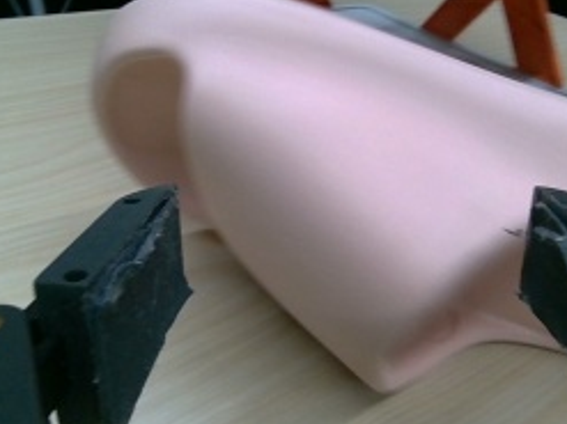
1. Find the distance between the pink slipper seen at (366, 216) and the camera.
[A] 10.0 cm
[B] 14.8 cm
B
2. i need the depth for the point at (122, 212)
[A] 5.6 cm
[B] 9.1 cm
B
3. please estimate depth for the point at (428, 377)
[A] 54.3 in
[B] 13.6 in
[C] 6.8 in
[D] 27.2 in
C
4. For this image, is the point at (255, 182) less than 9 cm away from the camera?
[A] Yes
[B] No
B
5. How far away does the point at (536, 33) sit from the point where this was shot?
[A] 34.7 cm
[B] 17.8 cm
A
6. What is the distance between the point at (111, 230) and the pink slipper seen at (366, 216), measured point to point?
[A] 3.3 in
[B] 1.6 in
A
